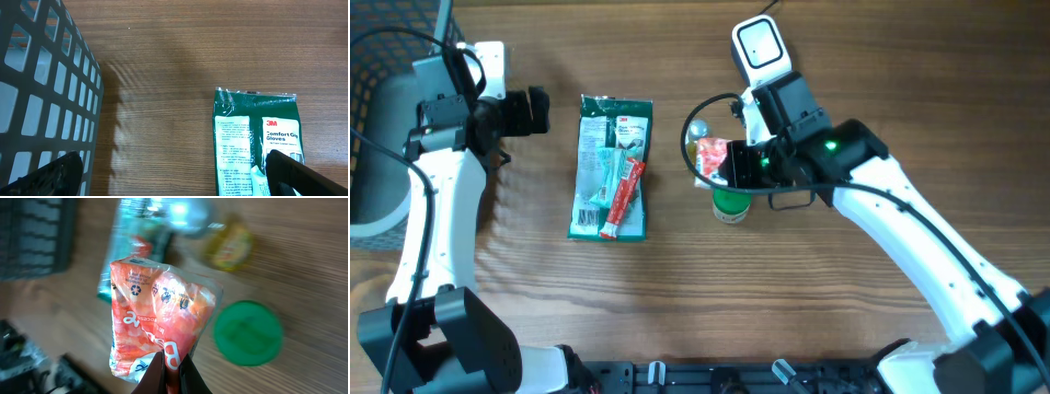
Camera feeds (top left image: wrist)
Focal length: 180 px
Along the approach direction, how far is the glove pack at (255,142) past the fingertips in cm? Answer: Approximately 13.4 cm.
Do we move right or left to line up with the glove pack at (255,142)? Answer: It's right for the glove pack at (255,142).
